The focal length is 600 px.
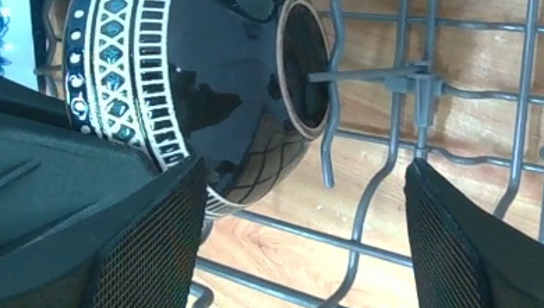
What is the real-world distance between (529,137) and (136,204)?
193 millimetres

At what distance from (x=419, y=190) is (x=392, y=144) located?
0.542ft

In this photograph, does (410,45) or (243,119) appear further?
(410,45)

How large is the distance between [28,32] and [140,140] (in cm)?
16.4

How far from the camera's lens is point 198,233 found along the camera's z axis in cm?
14.3

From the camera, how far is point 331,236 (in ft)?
1.055

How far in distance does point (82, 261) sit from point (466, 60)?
0.700 feet

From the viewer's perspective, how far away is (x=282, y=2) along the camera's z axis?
203 mm

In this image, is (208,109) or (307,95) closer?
(208,109)

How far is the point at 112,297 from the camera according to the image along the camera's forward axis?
0.090 metres

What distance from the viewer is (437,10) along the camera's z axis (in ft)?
0.858

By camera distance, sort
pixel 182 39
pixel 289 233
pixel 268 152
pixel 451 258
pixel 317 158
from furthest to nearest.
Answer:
pixel 289 233
pixel 317 158
pixel 268 152
pixel 182 39
pixel 451 258

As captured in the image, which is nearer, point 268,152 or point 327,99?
point 268,152

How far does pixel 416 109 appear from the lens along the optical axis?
0.275 metres

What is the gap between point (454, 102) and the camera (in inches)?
10.48

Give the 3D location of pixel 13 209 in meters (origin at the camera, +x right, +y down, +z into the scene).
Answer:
(-0.082, 0.017, 0.202)

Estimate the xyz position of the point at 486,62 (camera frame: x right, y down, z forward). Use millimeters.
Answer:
(94, -40, 254)

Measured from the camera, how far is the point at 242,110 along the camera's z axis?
19.4 centimetres

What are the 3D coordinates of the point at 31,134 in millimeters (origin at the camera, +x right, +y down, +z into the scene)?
(-71, -6, 187)

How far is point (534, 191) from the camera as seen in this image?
25.3 centimetres

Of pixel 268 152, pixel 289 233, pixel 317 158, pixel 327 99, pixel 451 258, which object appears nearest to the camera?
pixel 451 258

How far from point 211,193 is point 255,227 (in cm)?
15.7

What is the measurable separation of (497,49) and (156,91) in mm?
150
